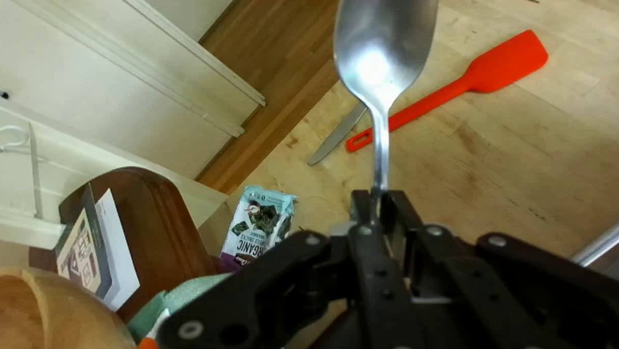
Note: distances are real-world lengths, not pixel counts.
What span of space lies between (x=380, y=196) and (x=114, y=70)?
163.1cm

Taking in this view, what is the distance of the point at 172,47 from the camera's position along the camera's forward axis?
1.587 metres

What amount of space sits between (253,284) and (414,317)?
0.136ft

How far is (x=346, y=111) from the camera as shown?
0.561 meters

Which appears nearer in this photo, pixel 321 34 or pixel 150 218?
pixel 150 218

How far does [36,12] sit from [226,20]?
1.352m

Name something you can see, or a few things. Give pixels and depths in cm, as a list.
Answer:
- silver spoon (384,45): 15.6 cm

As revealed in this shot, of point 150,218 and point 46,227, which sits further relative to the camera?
point 46,227

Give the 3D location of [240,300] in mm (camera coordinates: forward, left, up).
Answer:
(92, 17, -31)

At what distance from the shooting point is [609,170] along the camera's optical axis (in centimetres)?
36.7

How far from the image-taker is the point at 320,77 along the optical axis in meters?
1.863

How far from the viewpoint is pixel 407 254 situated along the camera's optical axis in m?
0.134

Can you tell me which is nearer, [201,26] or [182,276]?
[182,276]

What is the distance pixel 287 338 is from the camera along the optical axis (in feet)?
0.363

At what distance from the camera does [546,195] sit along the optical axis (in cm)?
38.8

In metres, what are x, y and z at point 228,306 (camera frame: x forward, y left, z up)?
(0.091, 0.020, -0.032)

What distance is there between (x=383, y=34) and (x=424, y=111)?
0.355 meters

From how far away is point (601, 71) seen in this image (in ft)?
1.312
